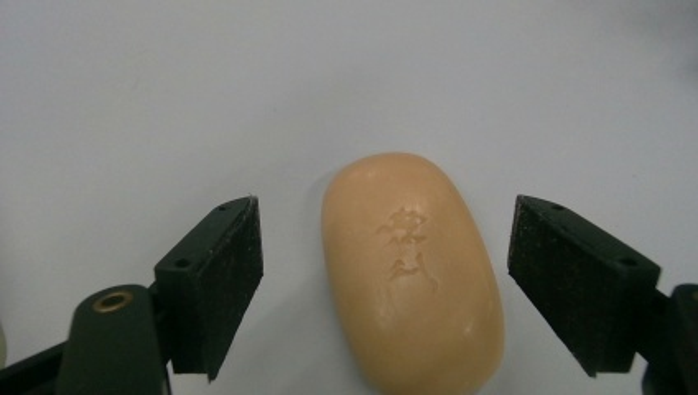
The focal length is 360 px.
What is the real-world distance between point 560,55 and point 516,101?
0.146 ft

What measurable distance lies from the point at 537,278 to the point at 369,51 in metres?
0.157

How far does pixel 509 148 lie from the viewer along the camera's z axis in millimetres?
170

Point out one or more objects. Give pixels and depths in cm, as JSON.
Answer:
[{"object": "peach soap bar", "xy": [412, 272], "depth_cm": 11.9}]

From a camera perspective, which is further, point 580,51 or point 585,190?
point 580,51

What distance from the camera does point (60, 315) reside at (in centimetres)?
14.2

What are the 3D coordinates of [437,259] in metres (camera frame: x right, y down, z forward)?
(0.030, 0.021, 0.121)

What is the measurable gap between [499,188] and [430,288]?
69mm

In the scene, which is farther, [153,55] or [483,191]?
[153,55]

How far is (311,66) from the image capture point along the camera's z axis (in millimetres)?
197

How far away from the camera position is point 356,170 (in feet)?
0.472

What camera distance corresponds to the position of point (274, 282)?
14.5 cm

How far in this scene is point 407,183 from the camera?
138 millimetres

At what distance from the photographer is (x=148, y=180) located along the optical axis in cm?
16.8

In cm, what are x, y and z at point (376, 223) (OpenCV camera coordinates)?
(1.0, 0.9, 12.9)

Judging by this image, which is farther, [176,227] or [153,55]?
[153,55]

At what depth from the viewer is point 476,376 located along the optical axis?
114 mm

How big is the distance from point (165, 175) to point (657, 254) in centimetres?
21.8
